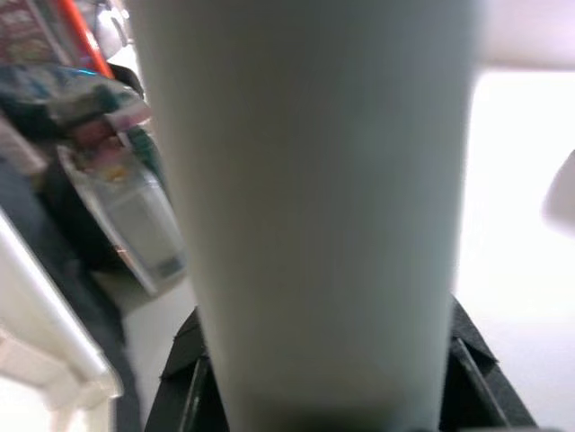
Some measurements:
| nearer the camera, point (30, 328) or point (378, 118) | point (378, 118) |
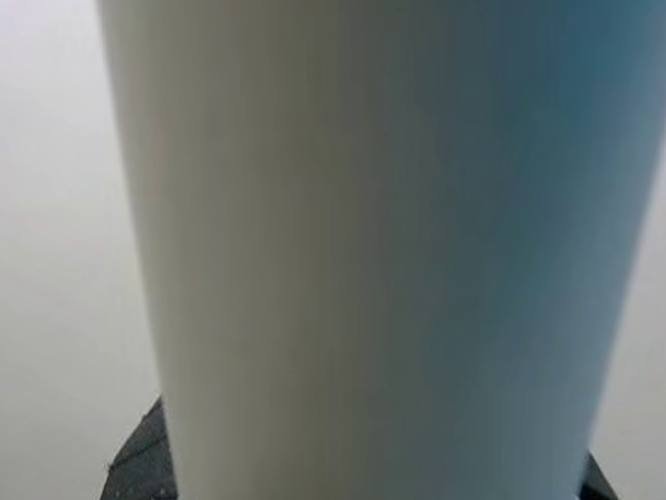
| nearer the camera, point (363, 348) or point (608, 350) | point (363, 348) |
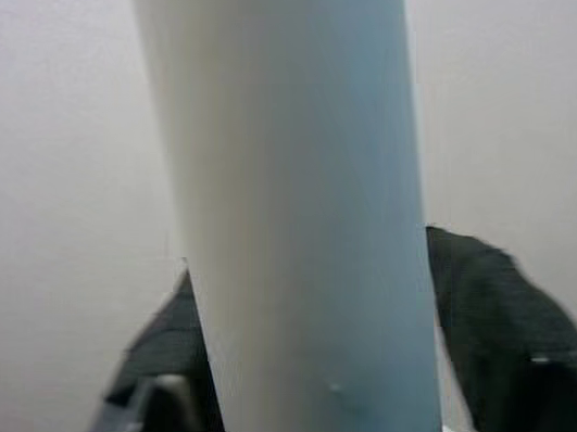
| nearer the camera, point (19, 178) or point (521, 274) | point (521, 274) |
